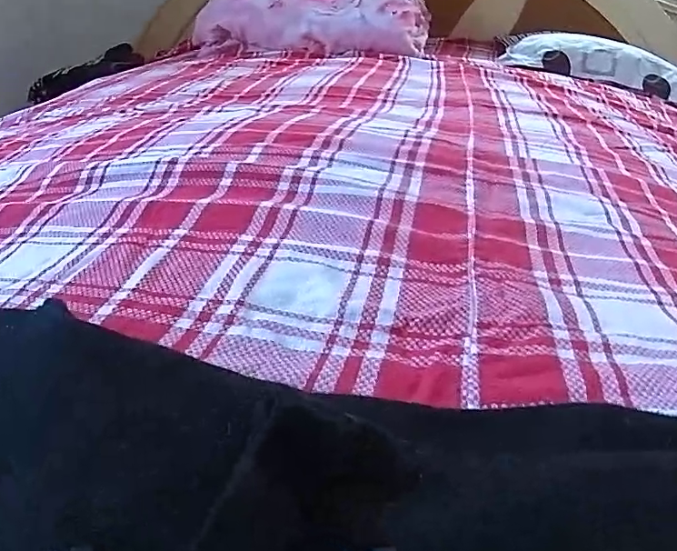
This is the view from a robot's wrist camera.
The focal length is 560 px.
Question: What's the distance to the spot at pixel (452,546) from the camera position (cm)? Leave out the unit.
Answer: 11.8

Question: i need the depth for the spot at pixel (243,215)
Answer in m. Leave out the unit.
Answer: 0.339

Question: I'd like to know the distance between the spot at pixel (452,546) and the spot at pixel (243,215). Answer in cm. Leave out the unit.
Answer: 25.7

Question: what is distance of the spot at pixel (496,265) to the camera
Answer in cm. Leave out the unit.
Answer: 29.5

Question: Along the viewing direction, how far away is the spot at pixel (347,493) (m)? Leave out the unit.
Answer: 0.134

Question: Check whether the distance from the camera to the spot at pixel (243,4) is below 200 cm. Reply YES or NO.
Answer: YES.

